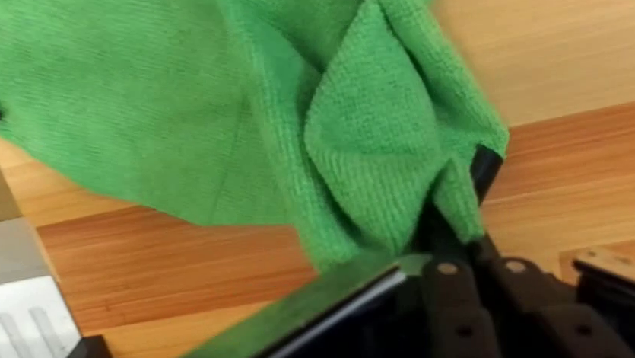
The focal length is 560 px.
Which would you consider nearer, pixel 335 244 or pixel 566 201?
pixel 335 244

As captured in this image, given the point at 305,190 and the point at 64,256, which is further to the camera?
the point at 64,256

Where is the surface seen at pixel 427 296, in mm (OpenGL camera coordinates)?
(22, -24, -111)

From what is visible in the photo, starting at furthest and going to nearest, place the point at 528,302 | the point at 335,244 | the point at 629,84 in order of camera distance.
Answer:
the point at 629,84, the point at 335,244, the point at 528,302

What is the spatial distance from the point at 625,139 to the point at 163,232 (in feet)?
0.654

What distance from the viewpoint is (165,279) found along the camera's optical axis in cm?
26.8

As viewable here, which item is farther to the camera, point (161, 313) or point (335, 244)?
point (161, 313)

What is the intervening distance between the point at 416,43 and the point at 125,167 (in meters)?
0.122

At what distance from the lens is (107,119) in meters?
0.217

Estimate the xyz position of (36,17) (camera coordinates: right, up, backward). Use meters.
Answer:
(-0.097, 0.056, -0.203)

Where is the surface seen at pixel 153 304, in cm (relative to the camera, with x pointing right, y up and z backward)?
(-7.8, -6.0, -27.4)

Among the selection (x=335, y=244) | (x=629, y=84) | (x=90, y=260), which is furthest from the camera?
(x=90, y=260)

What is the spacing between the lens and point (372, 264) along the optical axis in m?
0.129

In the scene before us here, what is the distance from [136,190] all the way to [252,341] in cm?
14.1

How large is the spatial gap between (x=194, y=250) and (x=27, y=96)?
92mm

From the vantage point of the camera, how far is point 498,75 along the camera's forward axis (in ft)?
0.681

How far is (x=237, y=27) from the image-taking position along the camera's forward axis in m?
0.190

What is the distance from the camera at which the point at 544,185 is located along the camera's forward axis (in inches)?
8.62

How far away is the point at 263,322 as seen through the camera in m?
0.108

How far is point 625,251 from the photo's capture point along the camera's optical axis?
22.1 cm

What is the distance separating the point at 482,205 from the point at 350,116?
0.084 meters

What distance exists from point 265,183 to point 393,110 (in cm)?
6.6

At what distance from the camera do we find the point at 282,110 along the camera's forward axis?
0.592 feet
